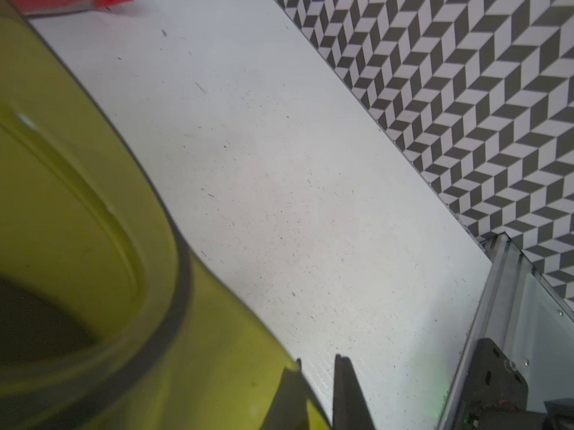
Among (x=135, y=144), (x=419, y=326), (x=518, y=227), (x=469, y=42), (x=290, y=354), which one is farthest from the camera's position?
(x=518, y=227)

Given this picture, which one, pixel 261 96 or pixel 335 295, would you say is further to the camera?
pixel 261 96

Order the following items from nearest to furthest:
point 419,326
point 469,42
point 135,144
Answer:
1. point 135,144
2. point 419,326
3. point 469,42

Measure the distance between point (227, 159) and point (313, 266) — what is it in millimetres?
132

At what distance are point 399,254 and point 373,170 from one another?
11.9 centimetres

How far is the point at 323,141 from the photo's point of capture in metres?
0.33

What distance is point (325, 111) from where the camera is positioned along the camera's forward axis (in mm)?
360

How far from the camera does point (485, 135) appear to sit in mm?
364

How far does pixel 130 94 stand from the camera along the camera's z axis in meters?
0.23

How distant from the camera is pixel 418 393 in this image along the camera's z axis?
0.21m

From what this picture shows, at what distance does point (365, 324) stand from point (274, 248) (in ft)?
0.36

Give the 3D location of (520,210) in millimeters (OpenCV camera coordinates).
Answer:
(365, -7, 370)

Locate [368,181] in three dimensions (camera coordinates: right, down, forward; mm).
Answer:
(111, -42, 327)

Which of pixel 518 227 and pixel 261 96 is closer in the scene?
pixel 261 96

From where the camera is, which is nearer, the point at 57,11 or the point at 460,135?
the point at 57,11

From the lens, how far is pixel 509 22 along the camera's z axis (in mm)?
304

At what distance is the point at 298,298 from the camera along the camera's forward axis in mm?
210

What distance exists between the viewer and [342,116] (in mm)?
371

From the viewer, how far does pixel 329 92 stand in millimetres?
390

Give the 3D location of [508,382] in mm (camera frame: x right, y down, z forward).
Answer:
(238, 169, 247)

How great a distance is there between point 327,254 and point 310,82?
0.27 meters

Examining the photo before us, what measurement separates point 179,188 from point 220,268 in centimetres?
7.7

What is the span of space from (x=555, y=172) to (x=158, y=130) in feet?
1.64
